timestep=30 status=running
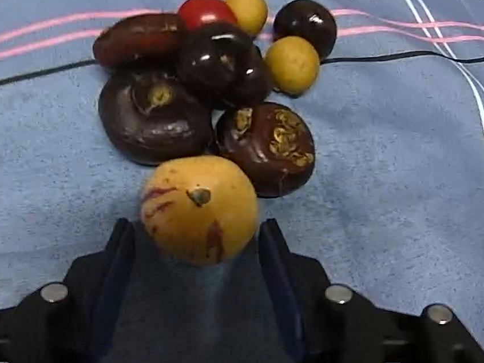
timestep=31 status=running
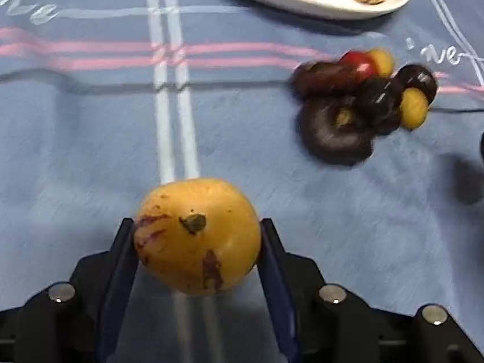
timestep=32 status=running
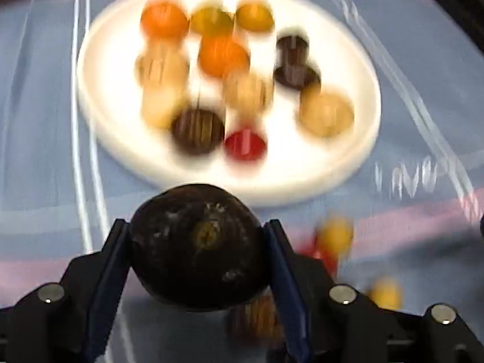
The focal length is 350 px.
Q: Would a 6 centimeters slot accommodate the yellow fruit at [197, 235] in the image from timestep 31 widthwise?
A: yes
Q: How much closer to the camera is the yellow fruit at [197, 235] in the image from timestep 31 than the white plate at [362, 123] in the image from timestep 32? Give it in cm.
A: 16 centimeters
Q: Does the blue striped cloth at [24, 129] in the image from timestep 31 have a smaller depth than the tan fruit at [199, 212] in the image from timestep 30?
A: no
